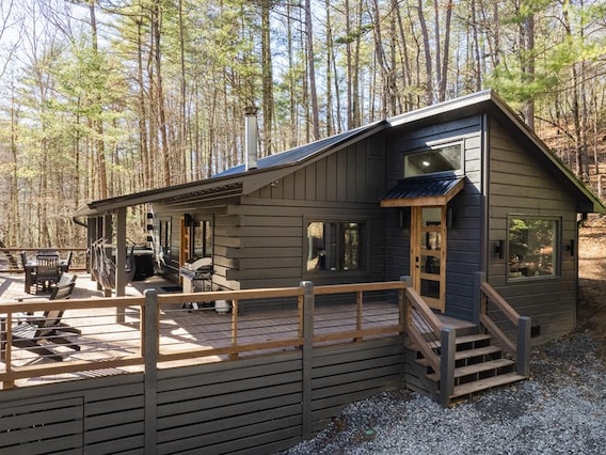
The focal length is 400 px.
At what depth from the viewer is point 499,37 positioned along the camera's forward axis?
1488 centimetres

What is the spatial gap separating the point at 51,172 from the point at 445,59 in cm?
1738

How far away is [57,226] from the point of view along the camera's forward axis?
19705mm

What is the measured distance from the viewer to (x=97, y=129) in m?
16.5

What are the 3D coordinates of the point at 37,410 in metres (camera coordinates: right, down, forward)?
(-2.37, 1.64, 3.56)

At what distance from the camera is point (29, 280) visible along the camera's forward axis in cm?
825

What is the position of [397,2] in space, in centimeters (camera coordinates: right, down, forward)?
(322, -765, 1357)

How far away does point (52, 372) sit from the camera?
361 cm

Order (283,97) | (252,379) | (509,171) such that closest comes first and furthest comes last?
(252,379), (509,171), (283,97)

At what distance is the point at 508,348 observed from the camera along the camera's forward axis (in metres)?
5.55

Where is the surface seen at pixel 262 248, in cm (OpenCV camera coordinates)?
(-68, 35, 676)

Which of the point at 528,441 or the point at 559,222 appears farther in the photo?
the point at 559,222

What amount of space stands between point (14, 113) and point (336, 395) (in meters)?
17.8

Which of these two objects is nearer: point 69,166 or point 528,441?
point 528,441

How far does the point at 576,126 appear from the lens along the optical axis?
14.2m

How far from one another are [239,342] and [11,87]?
17.3 metres

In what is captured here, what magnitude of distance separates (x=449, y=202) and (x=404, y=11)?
49.9 ft

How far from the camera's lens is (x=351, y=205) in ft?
24.9

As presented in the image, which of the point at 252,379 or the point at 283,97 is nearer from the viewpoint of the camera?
the point at 252,379

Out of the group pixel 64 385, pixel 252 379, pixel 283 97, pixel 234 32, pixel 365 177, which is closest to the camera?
pixel 64 385

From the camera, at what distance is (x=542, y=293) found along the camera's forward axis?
700cm

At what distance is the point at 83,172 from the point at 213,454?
1771 centimetres

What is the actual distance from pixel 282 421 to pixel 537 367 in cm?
403
